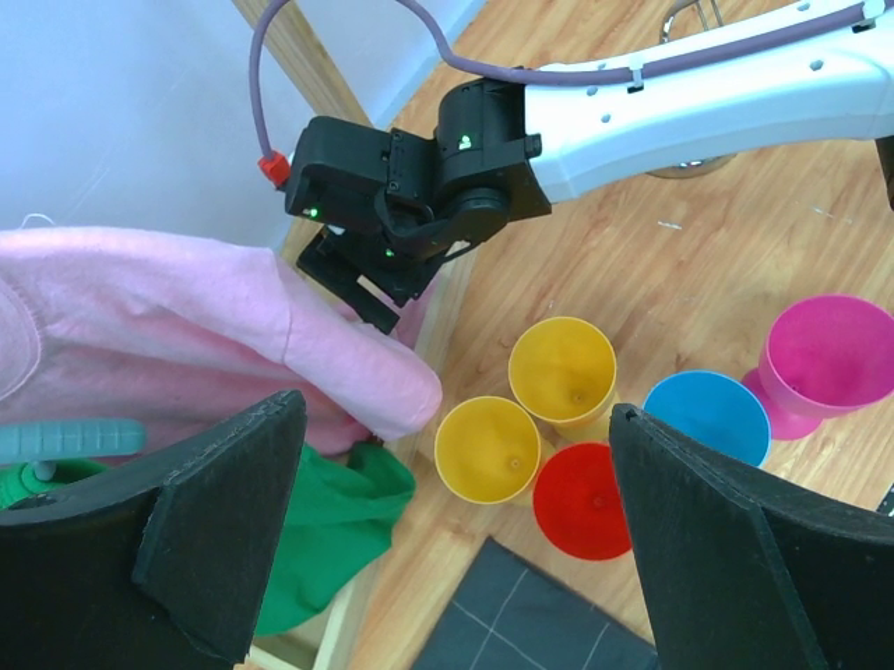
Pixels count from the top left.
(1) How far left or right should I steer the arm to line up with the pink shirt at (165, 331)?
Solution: left by 16 centimeters
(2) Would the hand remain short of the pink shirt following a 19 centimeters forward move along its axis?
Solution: no
